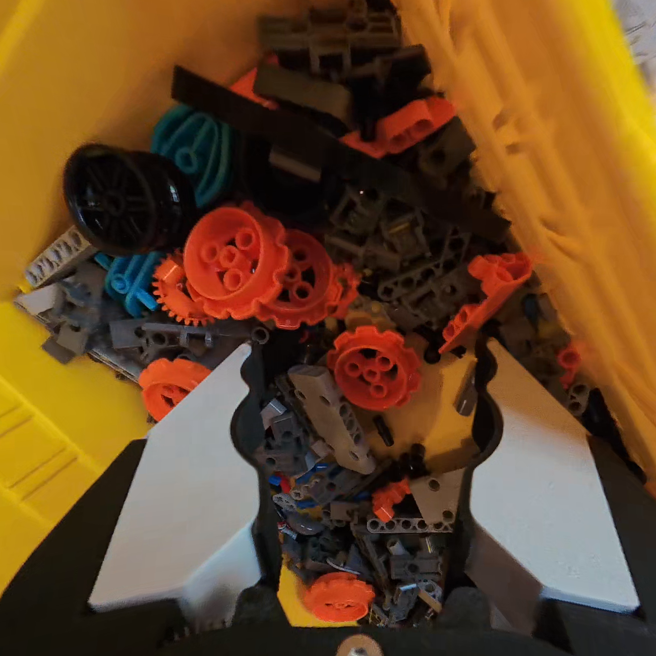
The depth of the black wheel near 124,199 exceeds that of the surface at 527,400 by 1.5 in.
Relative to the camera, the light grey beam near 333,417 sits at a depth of 6.7 in.
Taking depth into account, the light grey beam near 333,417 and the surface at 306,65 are 4.7 in apart.
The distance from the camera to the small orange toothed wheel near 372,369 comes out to 6.3 in.
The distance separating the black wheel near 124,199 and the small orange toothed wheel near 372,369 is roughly 3.8 in.
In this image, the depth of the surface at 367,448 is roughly 7.0 in.
